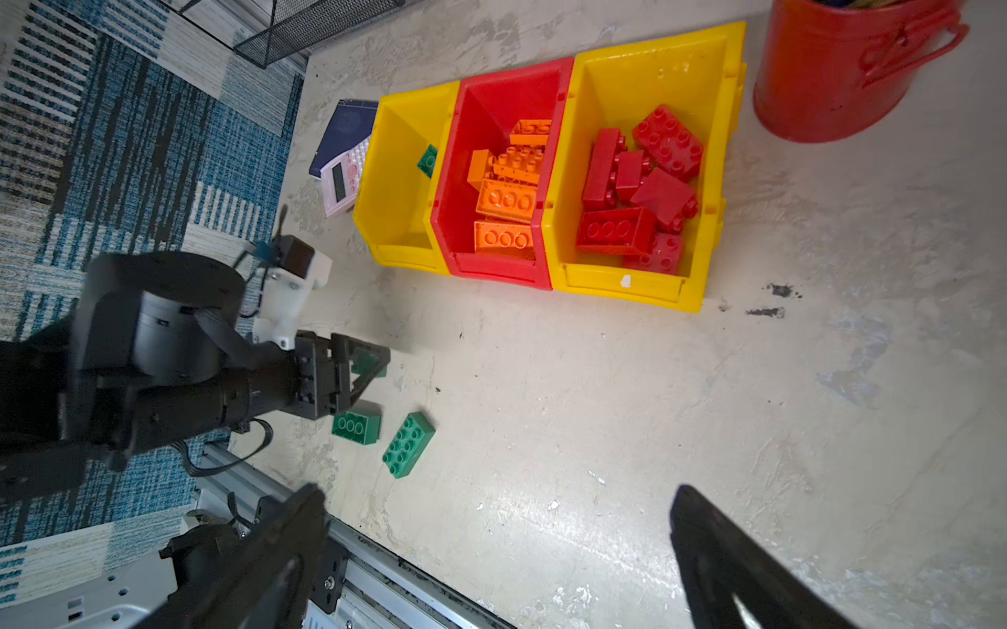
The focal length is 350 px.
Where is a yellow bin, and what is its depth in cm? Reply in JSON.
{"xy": [683, 73], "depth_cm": 27.5}
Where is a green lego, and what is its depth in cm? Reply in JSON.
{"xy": [414, 435], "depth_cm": 39.2}
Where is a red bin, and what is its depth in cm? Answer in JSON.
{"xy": [844, 60], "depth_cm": 20.3}
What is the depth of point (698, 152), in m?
0.287
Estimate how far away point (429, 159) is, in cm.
44.5
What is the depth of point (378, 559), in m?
0.417
